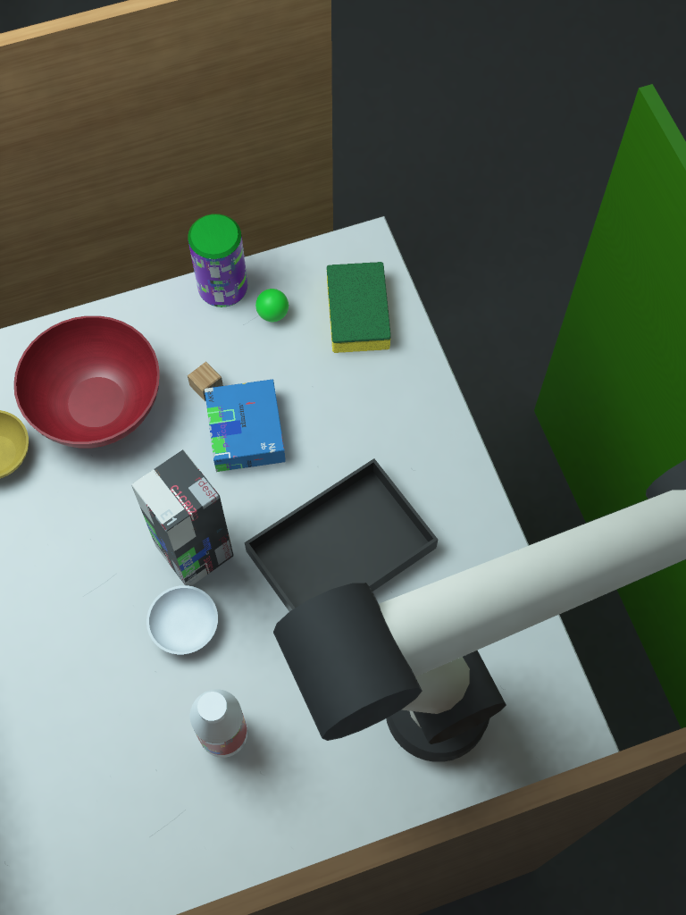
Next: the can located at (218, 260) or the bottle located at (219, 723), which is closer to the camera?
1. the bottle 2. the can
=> 1
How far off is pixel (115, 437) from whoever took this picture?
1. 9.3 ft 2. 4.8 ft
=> 2
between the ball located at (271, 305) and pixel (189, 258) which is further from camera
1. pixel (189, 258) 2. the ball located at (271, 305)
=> 1
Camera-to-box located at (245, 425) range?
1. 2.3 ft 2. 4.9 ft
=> 2
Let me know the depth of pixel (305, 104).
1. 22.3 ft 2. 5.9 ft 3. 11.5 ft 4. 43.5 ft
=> 2
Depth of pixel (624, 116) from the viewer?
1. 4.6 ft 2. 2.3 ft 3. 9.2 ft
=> 3
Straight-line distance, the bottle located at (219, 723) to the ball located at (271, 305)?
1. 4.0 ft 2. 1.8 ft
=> 2
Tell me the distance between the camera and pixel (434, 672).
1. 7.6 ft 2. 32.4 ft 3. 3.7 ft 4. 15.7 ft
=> 3
